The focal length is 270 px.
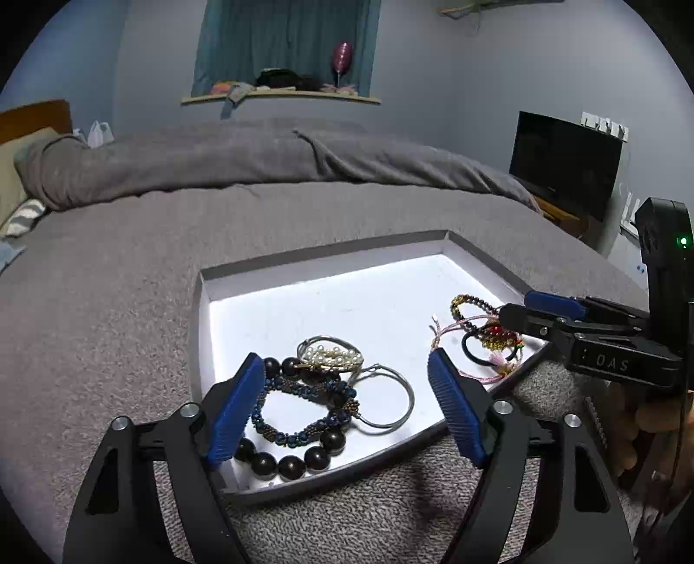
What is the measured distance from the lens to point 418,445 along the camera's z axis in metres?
0.134

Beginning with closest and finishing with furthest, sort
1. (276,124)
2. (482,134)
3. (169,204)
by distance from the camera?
(169,204) → (276,124) → (482,134)

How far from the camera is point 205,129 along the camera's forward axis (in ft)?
2.761

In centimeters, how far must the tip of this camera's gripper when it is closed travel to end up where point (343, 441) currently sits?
5.0

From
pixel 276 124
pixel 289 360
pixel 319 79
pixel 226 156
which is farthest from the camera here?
pixel 319 79

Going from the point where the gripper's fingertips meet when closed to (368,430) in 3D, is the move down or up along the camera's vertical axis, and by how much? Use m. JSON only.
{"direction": "down", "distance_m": 0.052}

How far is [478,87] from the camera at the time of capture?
1.553 meters

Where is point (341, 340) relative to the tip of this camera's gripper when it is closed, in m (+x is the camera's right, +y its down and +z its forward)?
(-0.004, 0.007, 0.072)

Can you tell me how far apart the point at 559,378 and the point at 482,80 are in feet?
7.844

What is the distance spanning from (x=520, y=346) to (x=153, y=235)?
494mm

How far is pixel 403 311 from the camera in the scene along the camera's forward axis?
0.237m

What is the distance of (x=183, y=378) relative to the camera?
16.0 cm

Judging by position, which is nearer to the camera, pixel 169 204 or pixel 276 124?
pixel 169 204

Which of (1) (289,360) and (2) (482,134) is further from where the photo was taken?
(2) (482,134)

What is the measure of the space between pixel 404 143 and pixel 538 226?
0.429 meters

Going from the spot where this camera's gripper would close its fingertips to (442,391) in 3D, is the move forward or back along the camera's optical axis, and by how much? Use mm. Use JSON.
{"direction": "back", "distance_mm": 36}

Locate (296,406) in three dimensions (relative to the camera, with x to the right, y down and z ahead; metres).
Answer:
(-0.031, 0.075, 0.154)

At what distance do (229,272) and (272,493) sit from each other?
0.612ft

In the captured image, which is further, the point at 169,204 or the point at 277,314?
the point at 169,204

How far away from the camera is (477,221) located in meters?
0.480

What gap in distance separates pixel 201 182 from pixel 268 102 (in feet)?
5.418

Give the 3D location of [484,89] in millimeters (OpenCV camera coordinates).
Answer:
(1113, -1596, 1508)

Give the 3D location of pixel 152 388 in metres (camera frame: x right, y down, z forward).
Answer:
(-0.142, 0.074, 0.146)

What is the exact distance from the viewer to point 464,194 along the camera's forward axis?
25.33 inches

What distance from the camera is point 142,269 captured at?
0.857ft

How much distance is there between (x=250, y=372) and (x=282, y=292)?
0.514 ft

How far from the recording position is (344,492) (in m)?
0.110
